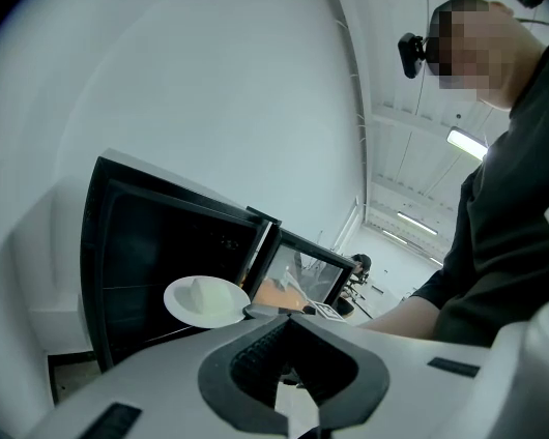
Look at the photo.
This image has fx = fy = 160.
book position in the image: not in this picture
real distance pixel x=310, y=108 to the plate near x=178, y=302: 149cm
